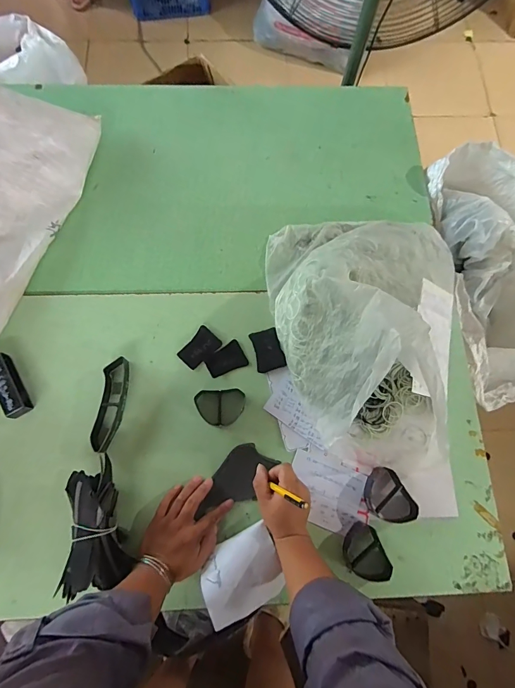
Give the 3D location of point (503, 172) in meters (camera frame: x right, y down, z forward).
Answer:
(0.524, -0.365, 0.772)

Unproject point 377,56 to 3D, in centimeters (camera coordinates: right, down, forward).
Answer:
(62.7, -150.0, 189.5)

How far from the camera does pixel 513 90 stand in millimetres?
1979

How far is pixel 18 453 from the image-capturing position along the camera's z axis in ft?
2.013

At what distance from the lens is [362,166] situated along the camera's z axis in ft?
2.636

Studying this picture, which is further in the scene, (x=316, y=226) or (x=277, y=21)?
(x=277, y=21)

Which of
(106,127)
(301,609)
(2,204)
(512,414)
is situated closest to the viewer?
(301,609)

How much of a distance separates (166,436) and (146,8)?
2.338m

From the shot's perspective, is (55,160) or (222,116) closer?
(55,160)

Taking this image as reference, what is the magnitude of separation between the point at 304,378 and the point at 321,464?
0.505ft

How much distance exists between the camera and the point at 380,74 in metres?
1.810

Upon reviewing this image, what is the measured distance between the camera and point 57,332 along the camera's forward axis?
672 mm

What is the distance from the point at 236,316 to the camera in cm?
68.6

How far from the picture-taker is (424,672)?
3.478 feet

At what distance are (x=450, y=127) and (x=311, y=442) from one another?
161.9 cm

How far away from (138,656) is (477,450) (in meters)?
0.592

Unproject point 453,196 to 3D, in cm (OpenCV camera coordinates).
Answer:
(42.0, -31.7, 77.8)

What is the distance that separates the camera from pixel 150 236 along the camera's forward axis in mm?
739

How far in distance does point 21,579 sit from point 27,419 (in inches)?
9.76

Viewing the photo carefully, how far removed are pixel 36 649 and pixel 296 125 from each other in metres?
0.973

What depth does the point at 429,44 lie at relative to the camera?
194.2 cm

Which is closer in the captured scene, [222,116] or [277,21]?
[222,116]

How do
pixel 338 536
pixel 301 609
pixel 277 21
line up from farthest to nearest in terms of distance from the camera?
pixel 277 21, pixel 338 536, pixel 301 609
